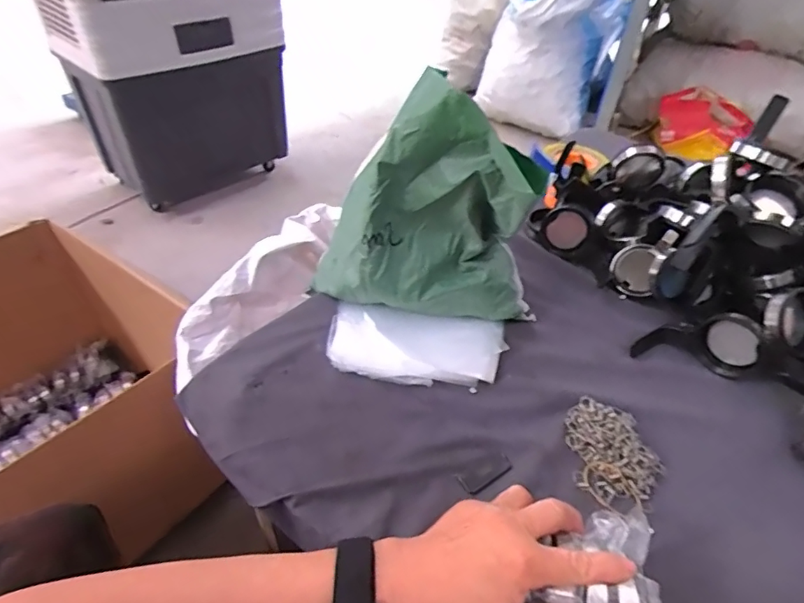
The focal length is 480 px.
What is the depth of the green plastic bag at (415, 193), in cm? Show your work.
Edges: (440, 70), (346, 302)
Real size ≈ 28.3 cm
Size in the image = sqrt((440 - 346)^2 + (302 - 70)^2) = 250 px
Distance = focal length * real size / size in the image = 480 * 28.3 / 250 = 54.3 cm
